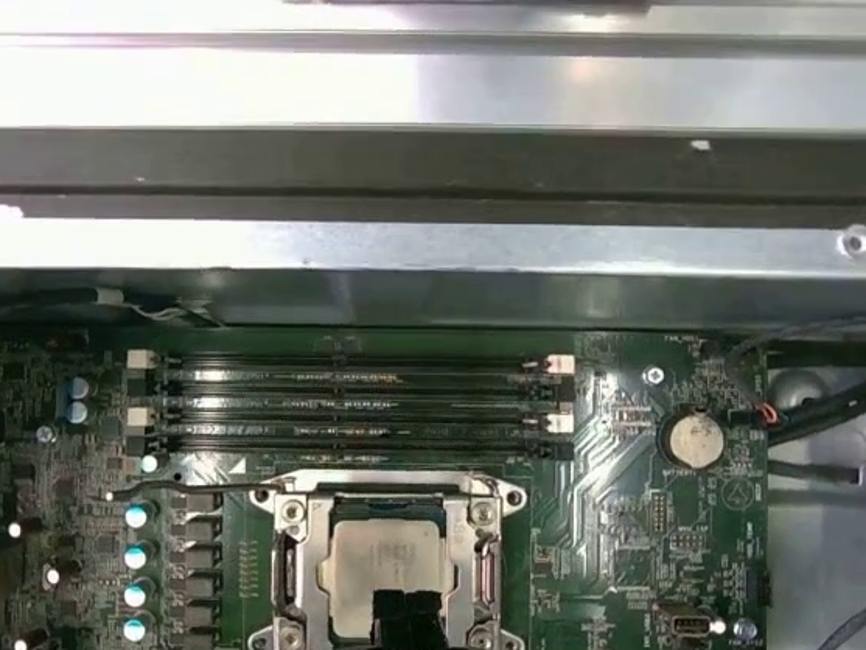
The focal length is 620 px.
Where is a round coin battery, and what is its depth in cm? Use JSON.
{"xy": [691, 440], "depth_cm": 22.4}
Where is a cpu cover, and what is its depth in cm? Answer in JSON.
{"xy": [293, 568], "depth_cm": 22.4}
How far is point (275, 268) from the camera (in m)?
0.083
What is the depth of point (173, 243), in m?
0.083
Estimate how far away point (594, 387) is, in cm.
23.1
